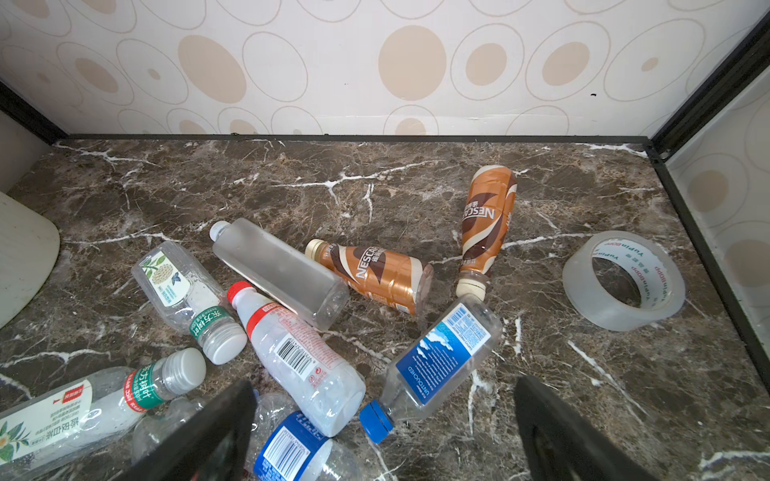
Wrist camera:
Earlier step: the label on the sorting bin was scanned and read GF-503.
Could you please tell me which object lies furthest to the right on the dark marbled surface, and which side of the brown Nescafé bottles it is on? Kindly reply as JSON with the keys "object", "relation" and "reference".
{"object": "roll of clear tape", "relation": "to the right of", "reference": "brown Nescafé bottles"}
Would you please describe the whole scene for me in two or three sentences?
Several plastic bottles, some clear and two with brown Nescafé wrappers, are lying on a dark marbled surface with white veins. A roll of clear tape sits on the right, and part of a whitish rounded object shows at the left edge. Behind them is a pale wall panel patterned with circles and ovals.
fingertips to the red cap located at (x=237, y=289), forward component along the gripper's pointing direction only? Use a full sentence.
The remaining forward travel before the fingers are even with the red cap located at (x=237, y=289) is 20.8 centimeters.
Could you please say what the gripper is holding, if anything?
Nothing; it appears empty.
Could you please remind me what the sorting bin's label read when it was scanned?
The sorting bin's label read GF-503.
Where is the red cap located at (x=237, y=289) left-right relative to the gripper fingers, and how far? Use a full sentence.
The lateral move that lines the hand up with the red cap located at (x=237, y=289) is 17.8 centimeters left.
